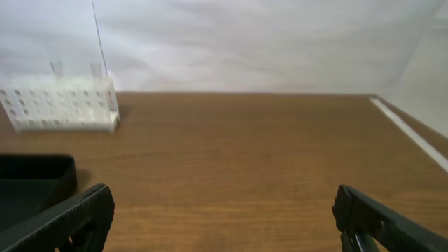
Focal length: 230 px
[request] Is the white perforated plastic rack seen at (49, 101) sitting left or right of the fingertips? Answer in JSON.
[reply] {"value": "left"}
